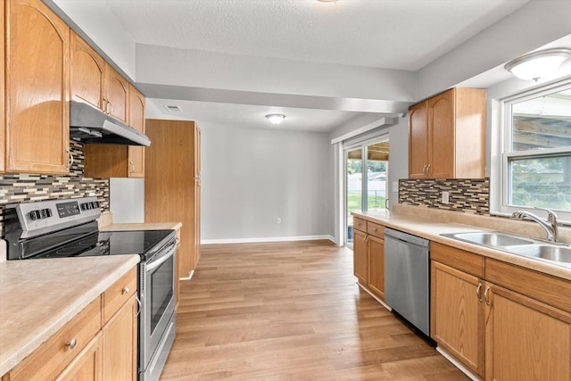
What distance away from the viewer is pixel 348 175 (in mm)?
5543

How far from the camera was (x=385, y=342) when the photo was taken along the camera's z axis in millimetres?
2217

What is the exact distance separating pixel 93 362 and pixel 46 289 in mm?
342

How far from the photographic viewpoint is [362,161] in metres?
4.89

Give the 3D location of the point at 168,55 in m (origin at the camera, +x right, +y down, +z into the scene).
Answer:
(-1.05, -1.21, 2.42)

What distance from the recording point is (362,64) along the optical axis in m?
2.75

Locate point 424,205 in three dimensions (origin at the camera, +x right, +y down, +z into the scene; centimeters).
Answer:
(158, 17, 307)

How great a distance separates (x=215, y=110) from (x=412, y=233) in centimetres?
338

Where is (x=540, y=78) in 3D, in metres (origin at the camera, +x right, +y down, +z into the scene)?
(1.91, -0.83, 2.02)

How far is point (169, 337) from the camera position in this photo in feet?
6.63

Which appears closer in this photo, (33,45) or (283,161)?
(33,45)

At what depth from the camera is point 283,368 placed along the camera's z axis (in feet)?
6.24

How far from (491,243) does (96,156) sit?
10.6ft

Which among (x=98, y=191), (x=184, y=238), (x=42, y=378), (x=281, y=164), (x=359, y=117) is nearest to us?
(x=42, y=378)

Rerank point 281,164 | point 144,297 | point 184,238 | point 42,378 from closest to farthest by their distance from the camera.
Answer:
point 42,378
point 144,297
point 184,238
point 281,164

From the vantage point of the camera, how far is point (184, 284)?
342 cm

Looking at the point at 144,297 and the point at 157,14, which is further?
the point at 157,14

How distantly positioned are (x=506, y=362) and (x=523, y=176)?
4.91 ft

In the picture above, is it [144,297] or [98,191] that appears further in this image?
[98,191]

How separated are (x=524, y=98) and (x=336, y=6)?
1723 millimetres

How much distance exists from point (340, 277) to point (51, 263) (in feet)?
10.4

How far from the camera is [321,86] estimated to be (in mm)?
2693

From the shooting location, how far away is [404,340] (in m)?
2.24
